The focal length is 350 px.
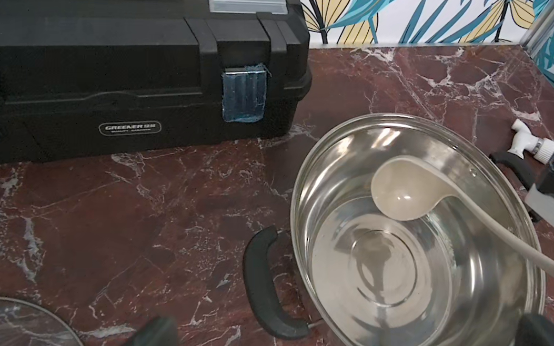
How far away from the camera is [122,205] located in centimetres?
44.9

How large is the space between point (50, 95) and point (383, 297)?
15.55 inches

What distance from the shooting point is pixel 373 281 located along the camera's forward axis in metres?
0.425

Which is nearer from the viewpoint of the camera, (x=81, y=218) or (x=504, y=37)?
(x=81, y=218)

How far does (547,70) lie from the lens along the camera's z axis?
72.5cm

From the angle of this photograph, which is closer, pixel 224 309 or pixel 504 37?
pixel 224 309

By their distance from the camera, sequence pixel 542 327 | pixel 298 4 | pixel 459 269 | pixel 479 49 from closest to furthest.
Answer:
1. pixel 542 327
2. pixel 298 4
3. pixel 459 269
4. pixel 479 49

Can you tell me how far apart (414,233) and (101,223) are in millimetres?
369

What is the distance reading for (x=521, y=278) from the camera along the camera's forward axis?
1.087ft

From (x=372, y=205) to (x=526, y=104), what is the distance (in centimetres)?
42.3

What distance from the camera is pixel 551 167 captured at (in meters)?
0.151

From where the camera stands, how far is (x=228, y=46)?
0.364 m

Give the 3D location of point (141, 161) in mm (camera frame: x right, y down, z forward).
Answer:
(-161, -16, 478)

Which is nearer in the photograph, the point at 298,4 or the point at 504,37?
the point at 298,4

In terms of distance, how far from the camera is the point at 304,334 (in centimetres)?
28.0

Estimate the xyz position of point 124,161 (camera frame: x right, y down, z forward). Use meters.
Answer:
(-0.179, -0.017, 0.477)

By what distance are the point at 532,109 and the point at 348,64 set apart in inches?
14.90

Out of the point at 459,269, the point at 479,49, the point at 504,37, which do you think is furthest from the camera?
the point at 504,37

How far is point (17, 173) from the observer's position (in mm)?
458

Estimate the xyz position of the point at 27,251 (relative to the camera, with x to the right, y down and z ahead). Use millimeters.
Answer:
(-241, 68, 419)

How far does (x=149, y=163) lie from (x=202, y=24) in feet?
0.633

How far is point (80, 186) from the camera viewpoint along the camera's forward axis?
0.456 metres

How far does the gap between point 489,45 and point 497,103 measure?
0.179 metres
